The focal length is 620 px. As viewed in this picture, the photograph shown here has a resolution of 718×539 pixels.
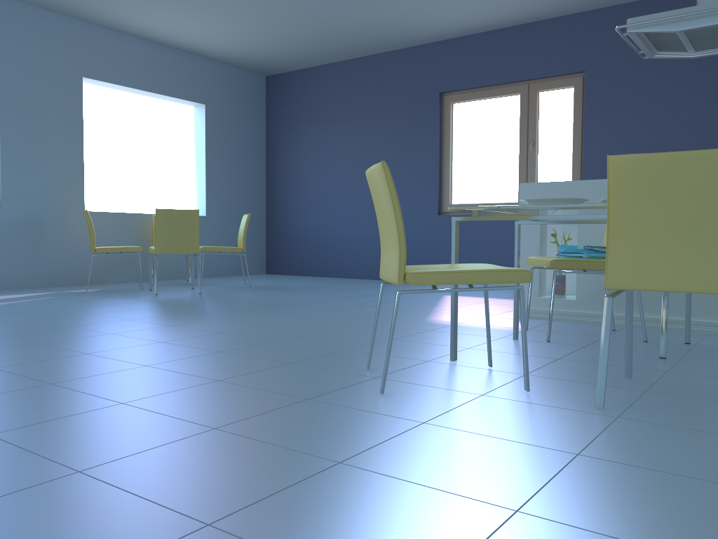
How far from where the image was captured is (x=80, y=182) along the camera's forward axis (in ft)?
19.4

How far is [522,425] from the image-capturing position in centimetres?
157

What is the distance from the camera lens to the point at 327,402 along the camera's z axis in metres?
1.78

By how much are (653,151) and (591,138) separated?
0.53 metres

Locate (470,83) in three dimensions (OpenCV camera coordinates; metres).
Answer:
(1.11, -1.86, 6.22)

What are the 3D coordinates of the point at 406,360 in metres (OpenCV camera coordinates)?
(0.18, 0.35, 2.41)

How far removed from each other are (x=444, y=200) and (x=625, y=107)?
1.92 m

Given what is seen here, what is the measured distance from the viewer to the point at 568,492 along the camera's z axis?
1.16 m

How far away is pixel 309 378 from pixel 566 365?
0.98m

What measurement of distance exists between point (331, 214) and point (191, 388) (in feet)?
18.0

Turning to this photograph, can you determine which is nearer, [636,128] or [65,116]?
[636,128]

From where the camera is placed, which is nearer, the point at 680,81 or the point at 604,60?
the point at 680,81

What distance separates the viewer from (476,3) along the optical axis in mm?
5368

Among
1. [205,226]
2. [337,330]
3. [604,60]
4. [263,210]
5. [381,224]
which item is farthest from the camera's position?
[263,210]

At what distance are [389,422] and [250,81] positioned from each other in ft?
22.2

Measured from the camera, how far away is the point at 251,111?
7668mm

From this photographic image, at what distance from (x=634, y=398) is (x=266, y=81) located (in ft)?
22.6

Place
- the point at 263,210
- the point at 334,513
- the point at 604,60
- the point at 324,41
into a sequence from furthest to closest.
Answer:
the point at 263,210 > the point at 324,41 > the point at 604,60 > the point at 334,513

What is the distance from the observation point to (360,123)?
703 cm

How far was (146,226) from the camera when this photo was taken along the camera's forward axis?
6.52 m

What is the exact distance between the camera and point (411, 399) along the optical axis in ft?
5.97

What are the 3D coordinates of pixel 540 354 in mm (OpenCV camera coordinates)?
(747, 347, 2554)

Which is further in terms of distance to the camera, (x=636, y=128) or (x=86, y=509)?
(x=636, y=128)
